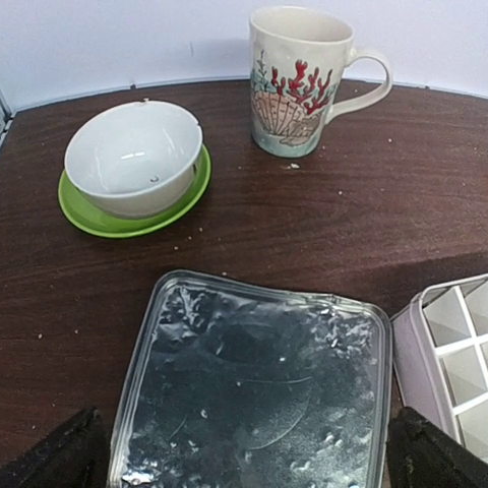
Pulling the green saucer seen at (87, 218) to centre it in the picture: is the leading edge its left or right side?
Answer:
right
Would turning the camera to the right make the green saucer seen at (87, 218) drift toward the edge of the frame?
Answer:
yes
